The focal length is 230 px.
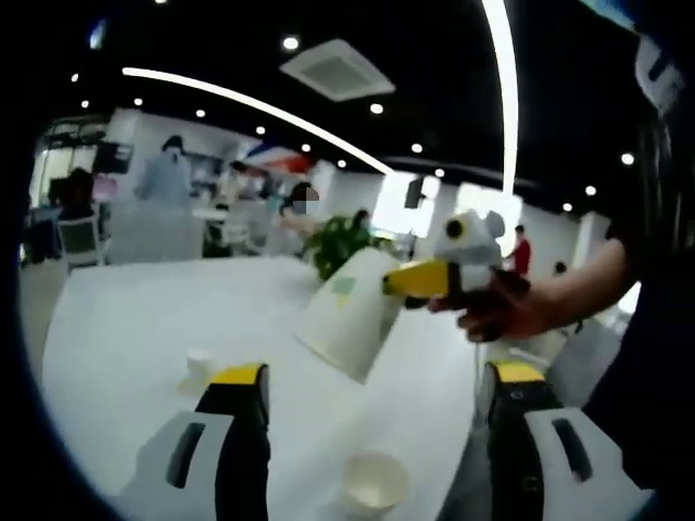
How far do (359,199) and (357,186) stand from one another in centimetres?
38.4

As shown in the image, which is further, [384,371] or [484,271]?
[384,371]

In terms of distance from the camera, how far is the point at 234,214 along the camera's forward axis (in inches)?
89.88

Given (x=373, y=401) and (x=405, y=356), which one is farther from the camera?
(x=405, y=356)

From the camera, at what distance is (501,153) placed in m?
3.295

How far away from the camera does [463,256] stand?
0.796 ft

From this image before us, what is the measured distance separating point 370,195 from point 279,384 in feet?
18.771

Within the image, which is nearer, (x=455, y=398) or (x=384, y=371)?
(x=455, y=398)

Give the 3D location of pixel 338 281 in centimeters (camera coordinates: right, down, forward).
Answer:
(-2.2, 1.0, 15.1)

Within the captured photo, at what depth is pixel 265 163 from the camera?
14.903 feet

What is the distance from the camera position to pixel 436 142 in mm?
3802

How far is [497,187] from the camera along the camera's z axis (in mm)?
4468

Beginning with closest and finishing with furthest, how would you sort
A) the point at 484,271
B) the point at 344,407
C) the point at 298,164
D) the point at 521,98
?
the point at 484,271 < the point at 344,407 < the point at 521,98 < the point at 298,164

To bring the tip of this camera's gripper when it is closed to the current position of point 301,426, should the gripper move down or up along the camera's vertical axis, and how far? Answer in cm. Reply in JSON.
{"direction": "down", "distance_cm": 20.7}

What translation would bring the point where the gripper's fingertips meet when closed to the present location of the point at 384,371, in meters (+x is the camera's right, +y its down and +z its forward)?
(0.034, 0.196, 0.382)

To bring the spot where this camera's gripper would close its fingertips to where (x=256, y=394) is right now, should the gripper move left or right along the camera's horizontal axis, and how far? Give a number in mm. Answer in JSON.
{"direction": "left", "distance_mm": 45}

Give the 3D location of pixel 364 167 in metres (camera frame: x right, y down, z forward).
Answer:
(-0.192, -2.638, 5.740)

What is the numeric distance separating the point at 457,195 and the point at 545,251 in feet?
7.862

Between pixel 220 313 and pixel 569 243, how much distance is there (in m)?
5.724

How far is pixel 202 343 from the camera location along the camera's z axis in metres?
0.396

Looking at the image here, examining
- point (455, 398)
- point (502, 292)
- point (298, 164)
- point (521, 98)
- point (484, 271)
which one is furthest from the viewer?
point (298, 164)

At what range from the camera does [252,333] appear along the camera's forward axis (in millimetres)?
506

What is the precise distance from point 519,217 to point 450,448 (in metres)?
5.219

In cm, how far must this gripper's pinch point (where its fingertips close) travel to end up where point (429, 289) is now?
6.6

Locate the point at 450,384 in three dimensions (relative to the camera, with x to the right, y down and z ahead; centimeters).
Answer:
(19.3, 28.9, 49.2)

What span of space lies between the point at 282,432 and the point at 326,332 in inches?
11.22

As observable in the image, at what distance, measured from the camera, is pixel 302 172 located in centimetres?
538.1
